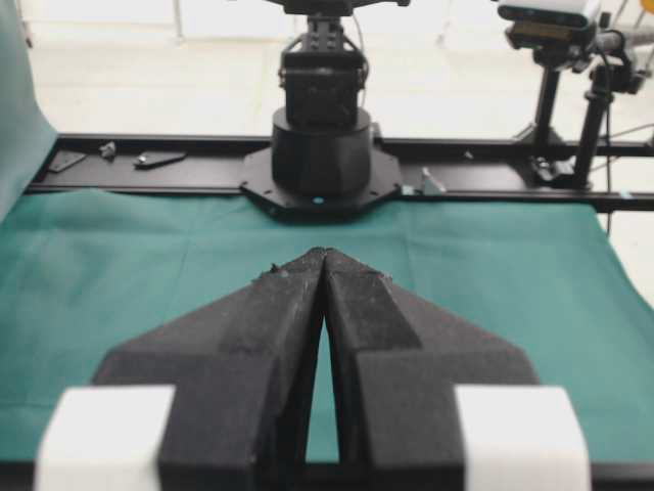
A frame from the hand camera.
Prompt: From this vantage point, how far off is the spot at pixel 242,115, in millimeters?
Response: 2552

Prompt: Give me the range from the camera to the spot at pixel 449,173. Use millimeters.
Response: 777

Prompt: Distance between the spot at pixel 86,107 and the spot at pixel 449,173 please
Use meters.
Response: 2.098

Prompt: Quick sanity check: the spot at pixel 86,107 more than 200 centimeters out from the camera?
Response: Yep

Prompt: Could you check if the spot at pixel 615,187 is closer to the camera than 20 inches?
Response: Nope

